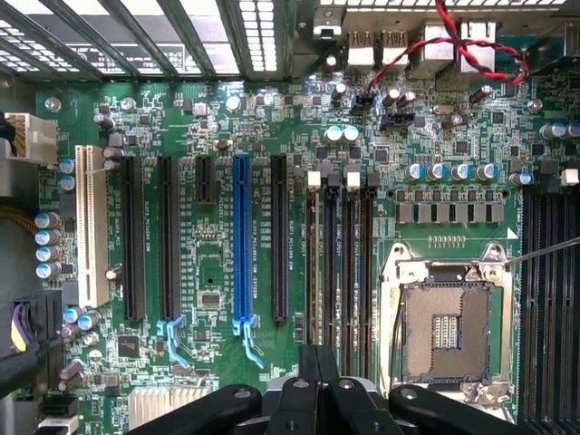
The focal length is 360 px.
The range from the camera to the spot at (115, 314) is 203 mm.
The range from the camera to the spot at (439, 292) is 204 mm.
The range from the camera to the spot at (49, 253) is 192 mm.
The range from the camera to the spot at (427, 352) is 205 mm.
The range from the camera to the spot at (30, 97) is 197 mm.
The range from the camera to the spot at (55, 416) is 201 mm.
